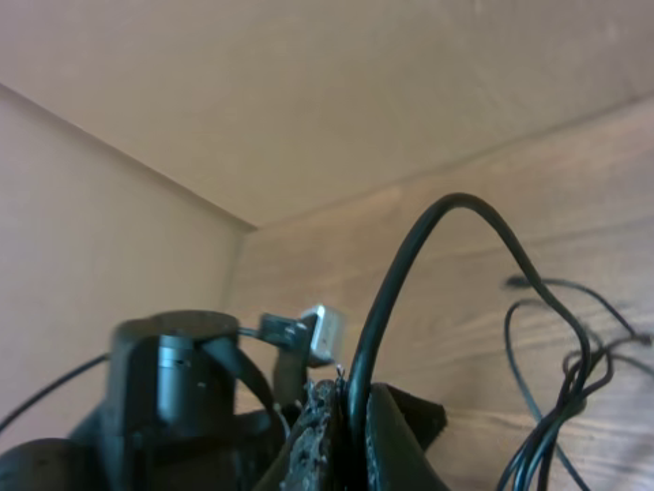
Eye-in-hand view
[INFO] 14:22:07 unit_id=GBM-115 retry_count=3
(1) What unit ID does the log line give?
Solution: The log line gives the unit ID as GBM-115.
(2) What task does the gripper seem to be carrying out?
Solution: It seems to be handling a dark cable, perhaps to move it or plug it in.
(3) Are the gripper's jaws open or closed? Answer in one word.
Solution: Closed
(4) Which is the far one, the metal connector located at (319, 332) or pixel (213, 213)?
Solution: pixel (213, 213)
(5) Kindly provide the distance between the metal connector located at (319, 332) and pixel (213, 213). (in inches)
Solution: 32.8 inches
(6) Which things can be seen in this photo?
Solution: A black gripper, a silver-ended connector, dark cables, a wood-grain surface and plain pale surfaces are in view.
